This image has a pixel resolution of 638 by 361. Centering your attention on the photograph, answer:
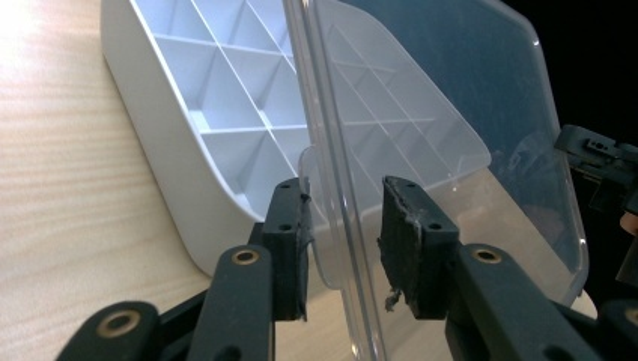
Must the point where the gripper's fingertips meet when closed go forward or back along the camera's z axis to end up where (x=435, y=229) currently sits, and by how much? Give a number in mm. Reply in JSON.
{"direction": "back", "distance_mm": 37}

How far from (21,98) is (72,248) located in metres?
0.102

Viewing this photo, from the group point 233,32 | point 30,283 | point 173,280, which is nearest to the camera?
point 30,283

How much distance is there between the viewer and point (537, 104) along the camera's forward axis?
297mm

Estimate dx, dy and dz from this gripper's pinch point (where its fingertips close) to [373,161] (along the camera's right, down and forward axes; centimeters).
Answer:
(1.9, -1.7, 5.7)

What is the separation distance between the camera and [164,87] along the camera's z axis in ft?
0.524

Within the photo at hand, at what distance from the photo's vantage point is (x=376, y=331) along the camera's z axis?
9.6 centimetres

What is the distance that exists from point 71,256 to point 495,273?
183mm

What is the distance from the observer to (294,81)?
0.901 ft

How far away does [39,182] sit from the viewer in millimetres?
170

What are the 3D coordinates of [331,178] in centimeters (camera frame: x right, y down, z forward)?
(0.4, -0.1, 9.7)

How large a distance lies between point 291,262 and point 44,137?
7.52 inches

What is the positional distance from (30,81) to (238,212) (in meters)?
0.173

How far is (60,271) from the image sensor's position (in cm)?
15.3

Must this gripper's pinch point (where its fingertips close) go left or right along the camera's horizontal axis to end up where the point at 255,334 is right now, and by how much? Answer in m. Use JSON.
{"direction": "left", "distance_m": 0.019}

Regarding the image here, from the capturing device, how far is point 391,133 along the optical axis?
187 millimetres

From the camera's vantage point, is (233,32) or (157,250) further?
(233,32)

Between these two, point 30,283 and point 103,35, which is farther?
point 103,35

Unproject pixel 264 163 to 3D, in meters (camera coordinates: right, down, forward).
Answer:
(-0.035, -0.011, 0.210)

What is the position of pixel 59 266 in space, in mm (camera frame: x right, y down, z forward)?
(-123, 41, 153)

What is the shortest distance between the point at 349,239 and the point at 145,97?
15.5 centimetres

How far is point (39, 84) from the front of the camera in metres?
0.201

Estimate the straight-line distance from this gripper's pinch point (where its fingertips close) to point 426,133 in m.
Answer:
0.114

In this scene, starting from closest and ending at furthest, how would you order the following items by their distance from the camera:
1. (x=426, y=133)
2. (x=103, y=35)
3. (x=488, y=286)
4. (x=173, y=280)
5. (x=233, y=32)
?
1. (x=488, y=286)
2. (x=173, y=280)
3. (x=426, y=133)
4. (x=103, y=35)
5. (x=233, y=32)

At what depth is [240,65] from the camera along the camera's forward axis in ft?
0.824

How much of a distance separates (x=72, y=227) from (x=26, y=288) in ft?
0.107
